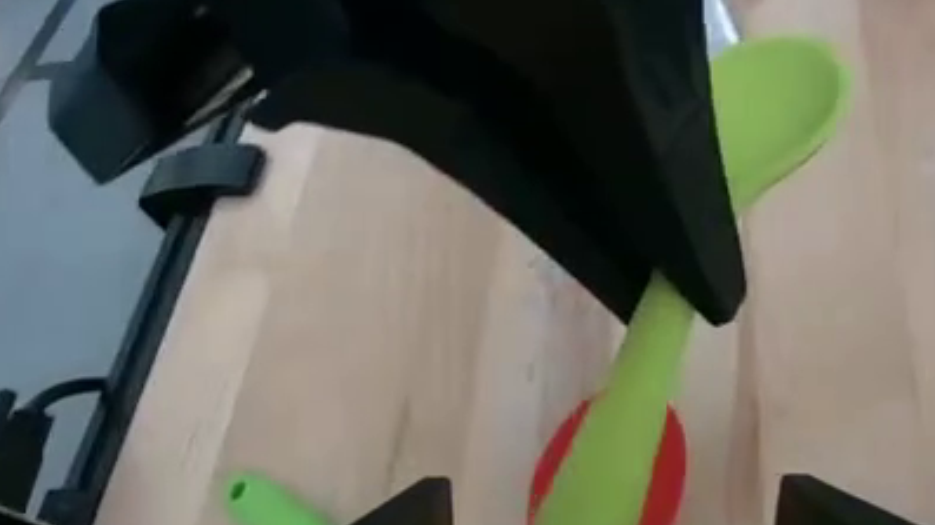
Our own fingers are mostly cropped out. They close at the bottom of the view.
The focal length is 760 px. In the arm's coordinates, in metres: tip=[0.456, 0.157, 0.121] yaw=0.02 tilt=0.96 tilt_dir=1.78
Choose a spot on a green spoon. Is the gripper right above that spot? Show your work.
Green spoon: pixel (665, 337)
Going straight down, the gripper lands at: (613, 508)
Gap right in the image ~ 0.010 m
Gap up in the image ~ 0.031 m
Image right, in the arm's axes = (cos(yaw), sin(yaw)) = (cos(0.02), sin(0.02)) = (1.000, 0.020)
Image up, in the arm's axes = (-sin(yaw), cos(yaw)) = (-0.020, 1.000)
Move = gap right * image right + gap up * image up = 0.010 * (1.000, 0.020) + 0.031 * (-0.020, 1.000) = (0.009, 0.031) m
Target = tip + move = (0.456, 0.157) + (0.009, 0.031) = (0.465, 0.188) m
Distance to move = sqrt(0.009**2 + 0.031**2) = 0.032 m
Lined up (within 0.02 m)? 0.032 >= 0.02, so no
